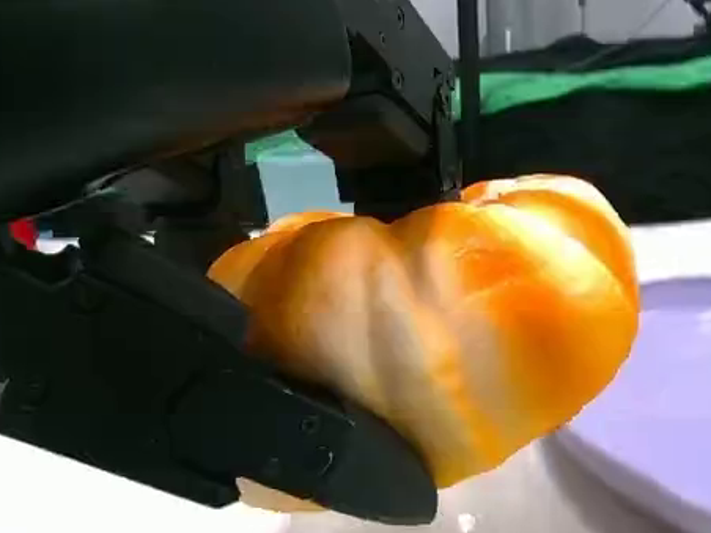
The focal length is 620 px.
Seen from the camera, the surface at x=598, y=422 lies at a depth of 0.240 m.
The camera depth at the surface at x=570, y=469 is 0.225 m.
From the lens, the surface at x=29, y=507 is about 0.243 m away.
The camera is separated from the surface at x=81, y=518 by 0.233 m.
Measured from the camera, the surface at x=461, y=492 is 0.220 m away.
Seen from the camera, the surface at x=703, y=466 lies at a depth of 0.213 m.
From the viewpoint of this photo, the surface at x=513, y=467 is 0.230 m away.
